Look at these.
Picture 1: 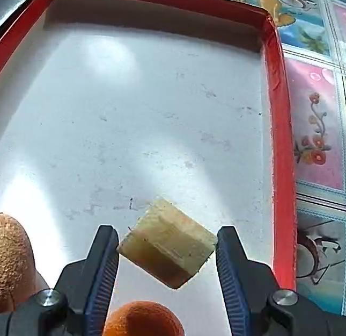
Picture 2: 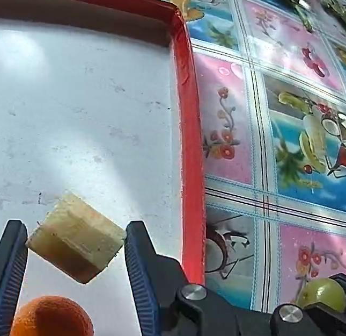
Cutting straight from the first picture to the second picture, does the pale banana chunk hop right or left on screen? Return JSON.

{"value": "left"}

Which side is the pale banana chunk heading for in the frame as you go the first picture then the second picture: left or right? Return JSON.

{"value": "left"}

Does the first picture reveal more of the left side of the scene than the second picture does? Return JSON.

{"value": "yes"}

